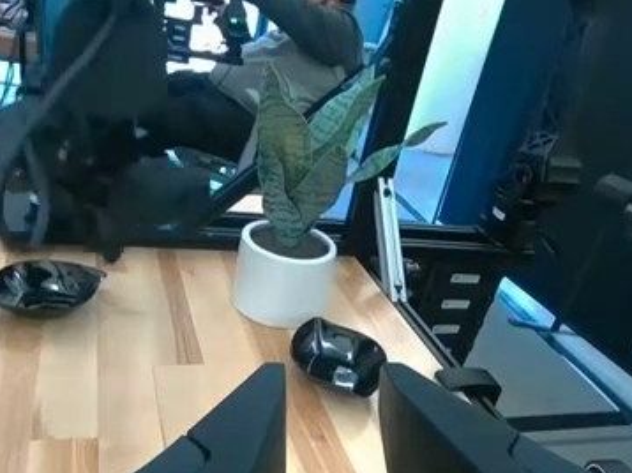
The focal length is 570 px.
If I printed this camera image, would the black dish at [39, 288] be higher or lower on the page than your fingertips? Higher.
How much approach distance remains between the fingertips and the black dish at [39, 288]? Roughly 14.3 inches.
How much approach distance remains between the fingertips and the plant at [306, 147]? Roughly 16.0 inches.
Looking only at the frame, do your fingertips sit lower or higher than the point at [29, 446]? Higher.
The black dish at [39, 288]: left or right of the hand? Left.
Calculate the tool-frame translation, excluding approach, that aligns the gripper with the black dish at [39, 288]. Left 8.7 inches and down 4.2 inches.
